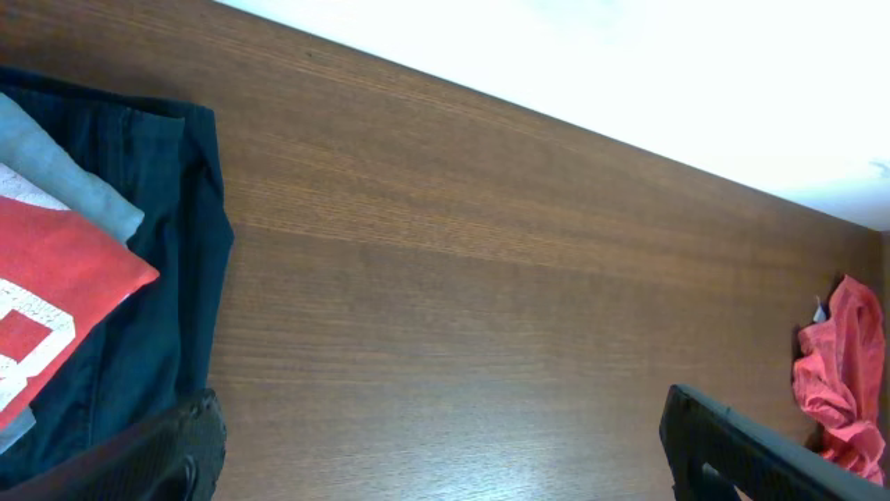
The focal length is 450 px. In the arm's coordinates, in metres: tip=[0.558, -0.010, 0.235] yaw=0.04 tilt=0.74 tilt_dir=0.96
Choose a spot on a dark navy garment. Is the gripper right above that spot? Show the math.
Dark navy garment: at (141, 139)
Spot straight below the gripper: (270, 333)
Offset right in the image ~ -0.077 m
Offset up in the image ~ 0.105 m
Image right, in the arm's axes = (cos(yaw), sin(yaw)) = (cos(0.04), sin(0.04)) = (0.999, 0.040)
Image up, in the arm's axes = (-sin(yaw), cos(yaw)) = (-0.040, 0.999)
Move = offset right * image right + offset up * image up = -0.077 * (0.999, 0.040) + 0.105 * (-0.040, 0.999) = (-0.081, 0.102) m
New position = tip + move = (0.558, -0.010) + (-0.081, 0.102) = (0.477, 0.092) m
Length of the move = sqrt((-0.081)**2 + 0.102**2) = 0.130 m
Lined up (within 0.02 m)? 0.130 >= 0.02, so no
